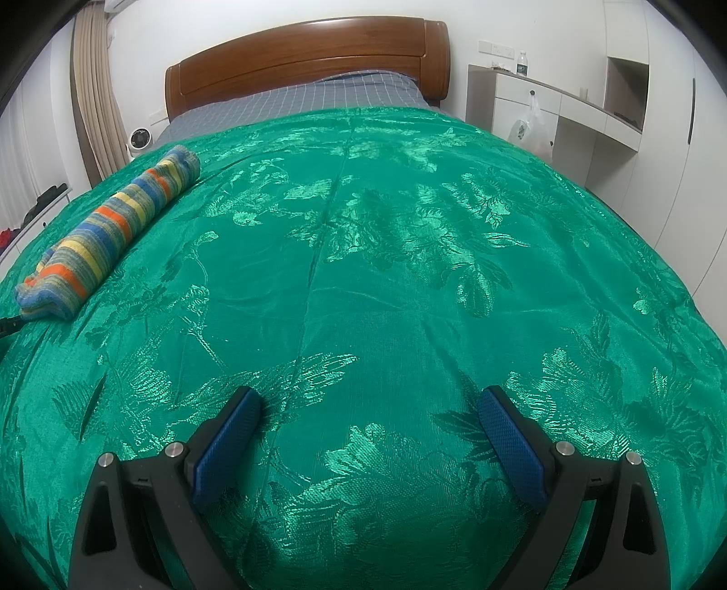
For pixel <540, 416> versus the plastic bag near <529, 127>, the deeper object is the plastic bag near <529, 127>.
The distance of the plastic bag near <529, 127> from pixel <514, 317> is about 1486 mm.
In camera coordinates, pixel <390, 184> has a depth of 240 mm.
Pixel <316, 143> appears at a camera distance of 376 mm.
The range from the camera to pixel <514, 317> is 133 mm.
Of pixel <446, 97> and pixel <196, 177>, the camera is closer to pixel <196, 177>.
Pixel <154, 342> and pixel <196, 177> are 272 mm apart.
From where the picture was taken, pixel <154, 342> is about 121 mm away.
